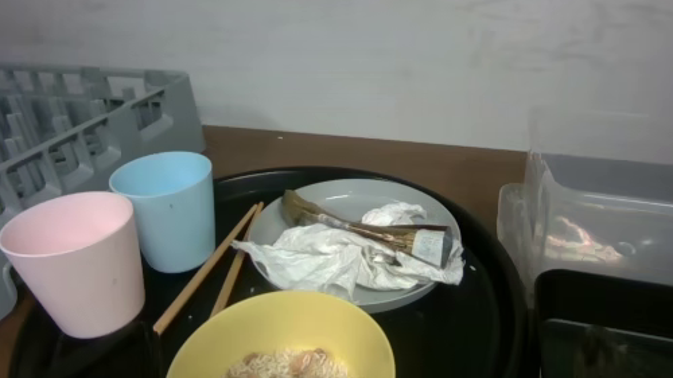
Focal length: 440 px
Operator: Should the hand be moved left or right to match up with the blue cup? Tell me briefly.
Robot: Confirmed: left.
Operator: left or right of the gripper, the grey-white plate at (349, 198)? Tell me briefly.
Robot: Pretty sure it's left.
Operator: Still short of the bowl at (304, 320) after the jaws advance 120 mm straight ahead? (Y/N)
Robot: Y.
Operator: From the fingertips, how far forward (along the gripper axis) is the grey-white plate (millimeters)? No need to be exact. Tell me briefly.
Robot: Around 348 mm forward.
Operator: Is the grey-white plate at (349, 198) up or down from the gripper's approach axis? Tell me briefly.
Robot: Move the gripper down.
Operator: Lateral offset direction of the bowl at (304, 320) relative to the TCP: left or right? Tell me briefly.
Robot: Left, as far as I can tell.
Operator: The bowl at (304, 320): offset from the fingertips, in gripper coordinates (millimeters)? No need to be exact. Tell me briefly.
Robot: Move 41 mm left, 130 mm down and 154 mm forward.
